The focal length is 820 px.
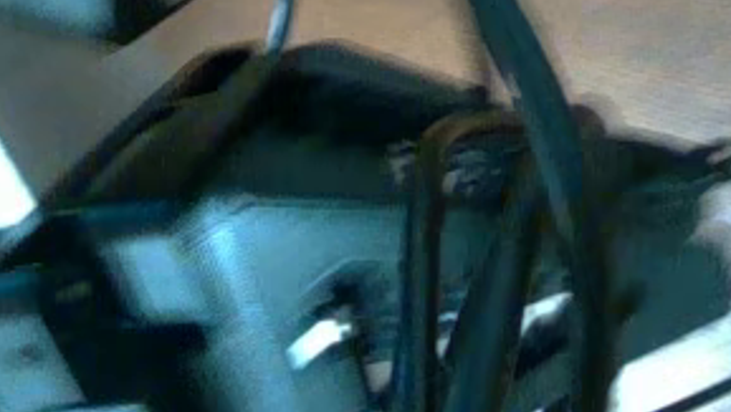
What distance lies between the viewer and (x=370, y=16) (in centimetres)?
43.8

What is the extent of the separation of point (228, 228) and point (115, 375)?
0.028 metres

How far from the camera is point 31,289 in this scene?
11.5 centimetres

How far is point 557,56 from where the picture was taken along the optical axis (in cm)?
31.9

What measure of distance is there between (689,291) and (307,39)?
39.7 centimetres

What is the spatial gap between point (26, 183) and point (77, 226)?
0.072 feet

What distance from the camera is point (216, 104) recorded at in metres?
0.142

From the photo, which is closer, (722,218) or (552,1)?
(722,218)

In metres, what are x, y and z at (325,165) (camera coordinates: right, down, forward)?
(-0.006, -0.006, 0.125)

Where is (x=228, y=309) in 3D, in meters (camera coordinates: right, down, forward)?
(-0.019, 0.015, 0.116)

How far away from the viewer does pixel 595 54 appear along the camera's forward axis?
0.991 feet

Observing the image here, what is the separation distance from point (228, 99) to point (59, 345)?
51 millimetres

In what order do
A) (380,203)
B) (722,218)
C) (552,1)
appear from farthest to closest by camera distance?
(552,1), (722,218), (380,203)

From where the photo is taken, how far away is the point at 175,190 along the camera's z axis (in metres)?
0.117

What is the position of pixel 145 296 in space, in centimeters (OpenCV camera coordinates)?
(-3.1, 1.3, 11.7)

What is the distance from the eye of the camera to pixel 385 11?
42.5cm

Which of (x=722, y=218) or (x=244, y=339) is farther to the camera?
(x=722, y=218)

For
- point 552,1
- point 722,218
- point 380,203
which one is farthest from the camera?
point 552,1

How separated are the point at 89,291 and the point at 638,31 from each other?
0.224 metres

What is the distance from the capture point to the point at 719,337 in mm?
262

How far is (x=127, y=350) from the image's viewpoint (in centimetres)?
11.8

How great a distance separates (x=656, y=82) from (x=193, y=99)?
0.603 ft
